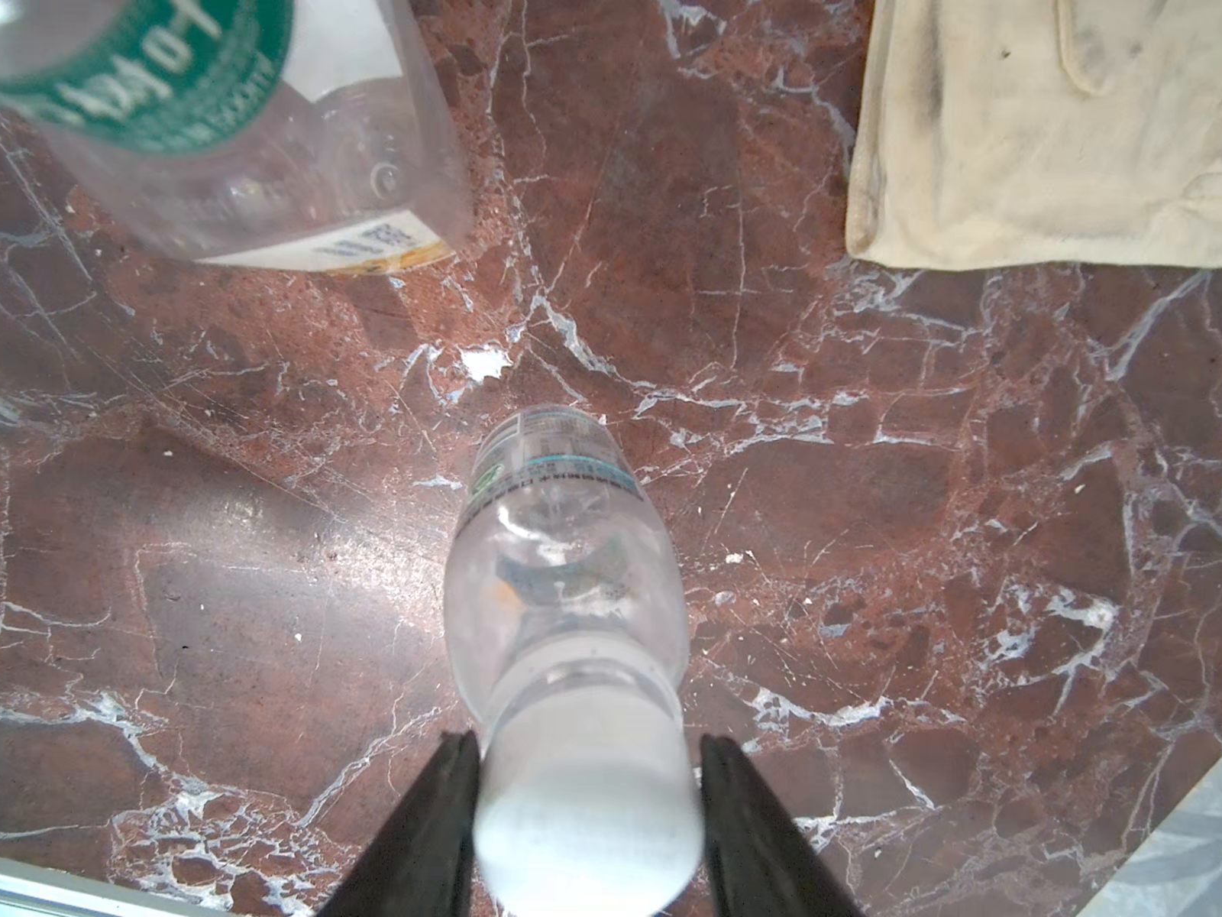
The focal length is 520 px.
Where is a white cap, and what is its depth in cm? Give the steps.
Pixel: (589, 816)
Endpoints: (478, 801), (699, 801)
Span in the image = 699 - 478 = 221 px
Physical span: about 3.5 cm
Depth = focal length * physical span / span in the image = 520 * 3.5 / 221 = 8.2 cm
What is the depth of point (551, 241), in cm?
21.8
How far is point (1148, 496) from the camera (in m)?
0.290
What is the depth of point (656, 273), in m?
0.227
